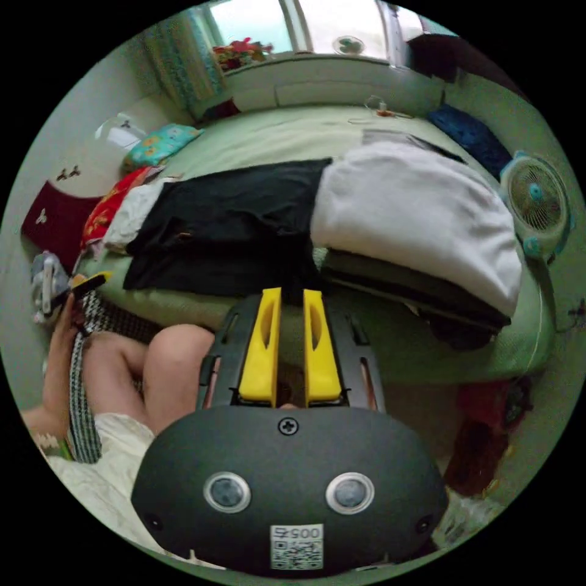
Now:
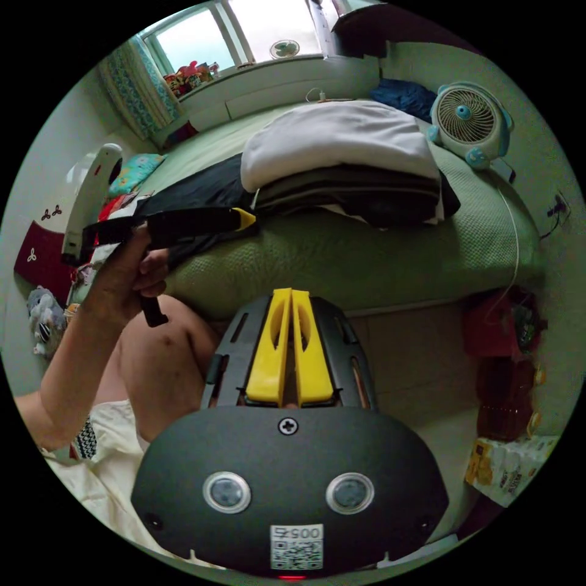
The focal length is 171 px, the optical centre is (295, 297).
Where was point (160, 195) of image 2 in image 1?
[192, 184]
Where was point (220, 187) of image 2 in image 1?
[270, 208]
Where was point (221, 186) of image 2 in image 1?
[273, 208]
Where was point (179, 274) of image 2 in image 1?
[213, 311]
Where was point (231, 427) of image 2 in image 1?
on the gripper
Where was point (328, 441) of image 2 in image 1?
on the gripper
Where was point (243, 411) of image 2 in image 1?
on the gripper
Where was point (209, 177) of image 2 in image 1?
[256, 183]
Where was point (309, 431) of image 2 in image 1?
on the gripper
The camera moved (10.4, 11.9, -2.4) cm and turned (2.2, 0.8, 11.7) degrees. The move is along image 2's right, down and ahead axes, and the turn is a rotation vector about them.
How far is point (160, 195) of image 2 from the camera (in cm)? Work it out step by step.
Same point in image 1: (192, 184)
Lens distortion: too large to triangulate
Depth ~ 48.2 cm
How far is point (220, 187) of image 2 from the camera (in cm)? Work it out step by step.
Same point in image 1: (270, 208)
Lens distortion: too large to triangulate
Depth ~ 38.0 cm
